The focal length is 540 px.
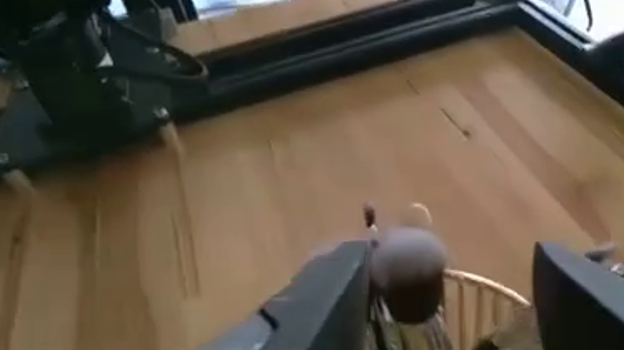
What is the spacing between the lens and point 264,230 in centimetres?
34.2

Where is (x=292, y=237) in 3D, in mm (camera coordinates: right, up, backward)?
(-10, -37, -332)

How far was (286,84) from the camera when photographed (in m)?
0.454

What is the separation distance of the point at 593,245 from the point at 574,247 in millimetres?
10

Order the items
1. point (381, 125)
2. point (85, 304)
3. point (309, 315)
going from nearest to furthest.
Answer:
point (309, 315)
point (85, 304)
point (381, 125)

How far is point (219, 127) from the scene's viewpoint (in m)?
0.437

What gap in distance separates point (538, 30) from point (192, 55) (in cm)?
29.7

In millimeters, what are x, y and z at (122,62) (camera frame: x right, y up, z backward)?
(-140, 85, -437)

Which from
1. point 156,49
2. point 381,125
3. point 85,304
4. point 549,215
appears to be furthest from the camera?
point 156,49

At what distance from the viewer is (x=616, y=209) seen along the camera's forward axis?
29.3cm

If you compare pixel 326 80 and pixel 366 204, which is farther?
pixel 326 80

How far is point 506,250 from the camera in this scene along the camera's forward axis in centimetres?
28.9

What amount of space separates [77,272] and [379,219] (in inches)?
7.15

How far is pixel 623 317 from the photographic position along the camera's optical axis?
0.067 m

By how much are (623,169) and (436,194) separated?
0.119 metres

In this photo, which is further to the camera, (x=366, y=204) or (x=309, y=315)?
(x=366, y=204)

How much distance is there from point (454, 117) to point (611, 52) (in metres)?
0.125

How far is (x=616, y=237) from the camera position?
278mm

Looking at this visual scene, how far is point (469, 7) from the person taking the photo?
480mm

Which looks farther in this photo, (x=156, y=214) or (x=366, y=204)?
(x=156, y=214)

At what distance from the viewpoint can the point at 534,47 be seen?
1.434ft

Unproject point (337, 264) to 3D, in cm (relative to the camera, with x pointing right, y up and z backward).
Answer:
(0.5, -1.5, -9.3)

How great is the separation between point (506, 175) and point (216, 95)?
0.236 metres
